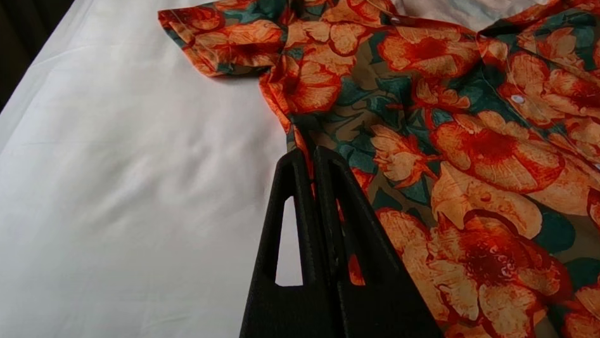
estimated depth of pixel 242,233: 305 mm
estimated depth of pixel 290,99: 398 mm
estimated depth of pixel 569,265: 313 mm
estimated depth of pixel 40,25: 1504 mm
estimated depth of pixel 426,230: 318 mm
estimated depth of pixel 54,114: 376 mm
